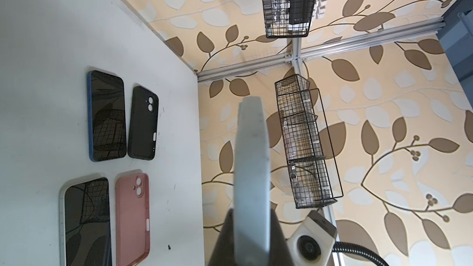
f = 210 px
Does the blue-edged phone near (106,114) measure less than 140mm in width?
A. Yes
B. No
A. Yes

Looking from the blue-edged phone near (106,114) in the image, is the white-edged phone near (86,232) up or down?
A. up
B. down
B. down

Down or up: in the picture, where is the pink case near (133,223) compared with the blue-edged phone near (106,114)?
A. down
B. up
A. down

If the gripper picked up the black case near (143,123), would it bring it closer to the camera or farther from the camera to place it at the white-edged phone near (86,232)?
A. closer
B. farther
A. closer

